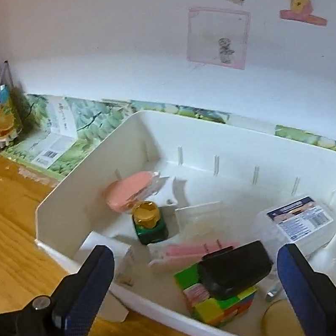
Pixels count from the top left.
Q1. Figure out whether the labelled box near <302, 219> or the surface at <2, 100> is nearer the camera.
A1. The labelled box near <302, 219>

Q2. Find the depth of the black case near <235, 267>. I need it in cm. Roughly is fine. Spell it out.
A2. Nineteen centimetres

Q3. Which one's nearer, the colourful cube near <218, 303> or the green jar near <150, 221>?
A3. The colourful cube

